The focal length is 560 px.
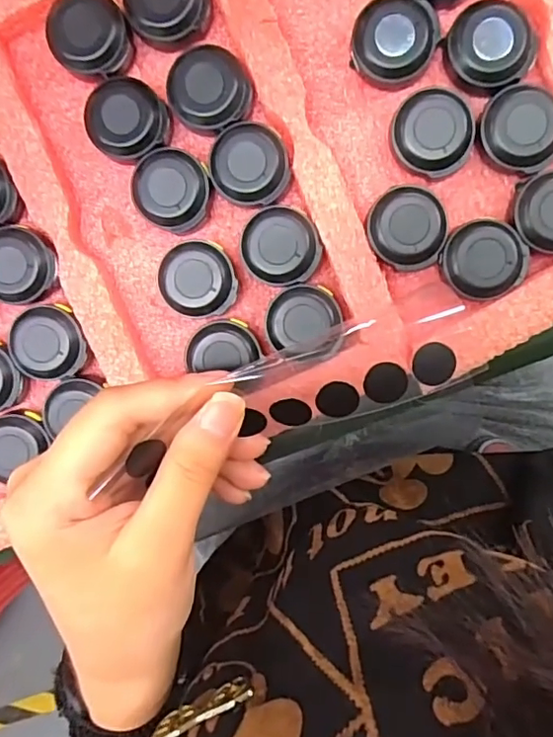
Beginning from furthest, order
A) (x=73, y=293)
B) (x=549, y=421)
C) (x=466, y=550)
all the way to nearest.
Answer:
1. (x=549, y=421)
2. (x=73, y=293)
3. (x=466, y=550)

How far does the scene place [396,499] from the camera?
27.0cm

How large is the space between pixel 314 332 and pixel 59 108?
132 millimetres

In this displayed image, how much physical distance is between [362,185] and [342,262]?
3.2 cm

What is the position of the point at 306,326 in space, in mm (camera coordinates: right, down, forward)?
(11, -16, 205)

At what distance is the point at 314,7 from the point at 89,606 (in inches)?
8.56

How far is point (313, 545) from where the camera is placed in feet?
0.758

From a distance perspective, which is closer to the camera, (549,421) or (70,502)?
(70,502)

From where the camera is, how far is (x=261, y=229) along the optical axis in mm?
204

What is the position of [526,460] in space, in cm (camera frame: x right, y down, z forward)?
(12.3, 4.5, 27.0)

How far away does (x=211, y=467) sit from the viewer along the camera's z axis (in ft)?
0.565

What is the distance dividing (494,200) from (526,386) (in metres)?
0.215

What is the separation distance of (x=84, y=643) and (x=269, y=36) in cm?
21.3

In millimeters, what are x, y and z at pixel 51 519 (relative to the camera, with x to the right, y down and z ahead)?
(-63, 43, 160)

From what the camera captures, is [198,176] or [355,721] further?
[198,176]

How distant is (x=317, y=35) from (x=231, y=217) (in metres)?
0.074

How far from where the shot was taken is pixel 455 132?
0.194 metres

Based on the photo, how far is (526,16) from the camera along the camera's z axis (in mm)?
191

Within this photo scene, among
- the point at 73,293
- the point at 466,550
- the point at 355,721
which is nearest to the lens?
the point at 355,721

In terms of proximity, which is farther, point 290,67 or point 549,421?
point 549,421

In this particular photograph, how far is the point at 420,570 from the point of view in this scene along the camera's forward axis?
7.42 inches

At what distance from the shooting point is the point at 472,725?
5.52 inches

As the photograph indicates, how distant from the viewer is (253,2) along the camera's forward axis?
0.196 meters
